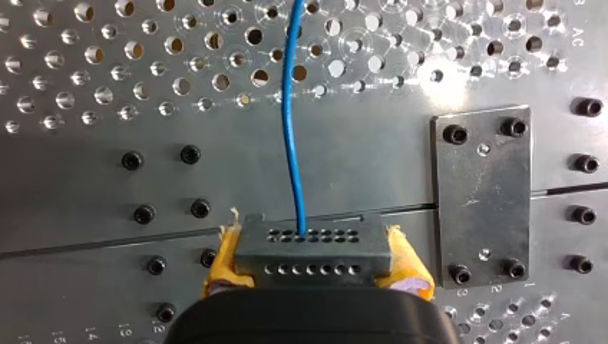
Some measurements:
Q1. Am I right that the bolted metal plate is wider than 7 cm? Answer in JSON.
A1. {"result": false}

Q2. In this picture, how far from the camera is the bolted metal plate (centimetres)? Answer in JSON.
A2. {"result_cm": 23.6}

Q3. If I'm looking through this camera, how far away is the dark grey connector (centimetres)? Answer in JSON.
A3. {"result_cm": 10.9}

Q4. Along its longest axis, how long is the bolted metal plate (centimetres)? Answer in JSON.
A4. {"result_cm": 10.0}

